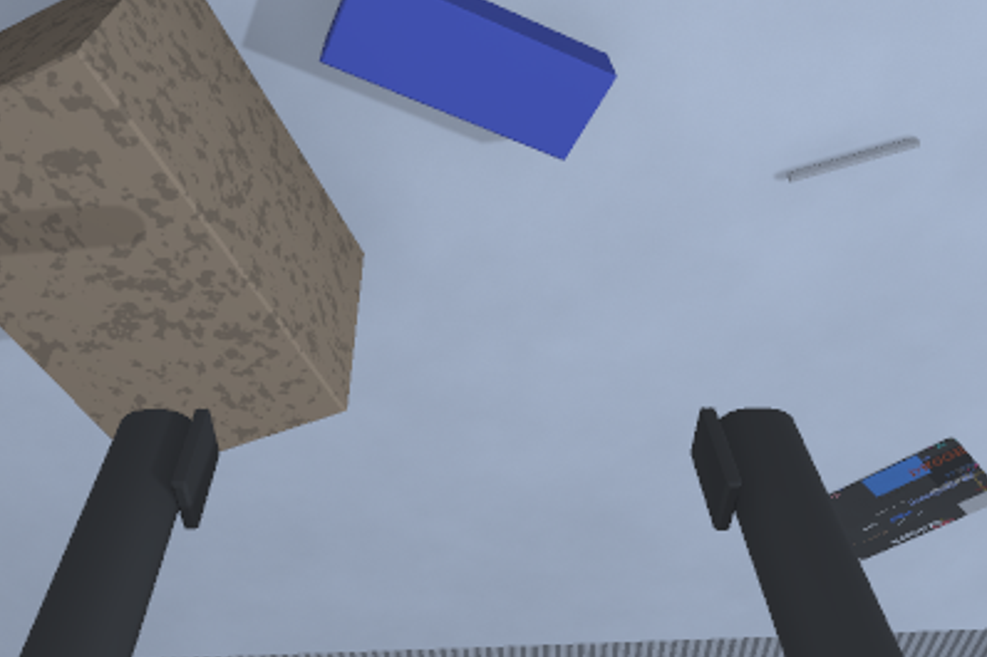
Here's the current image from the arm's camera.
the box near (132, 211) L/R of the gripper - Left
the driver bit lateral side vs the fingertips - Right
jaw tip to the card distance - 32.7 cm
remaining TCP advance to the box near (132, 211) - 7.1 cm
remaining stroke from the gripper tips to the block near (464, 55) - 12.8 cm
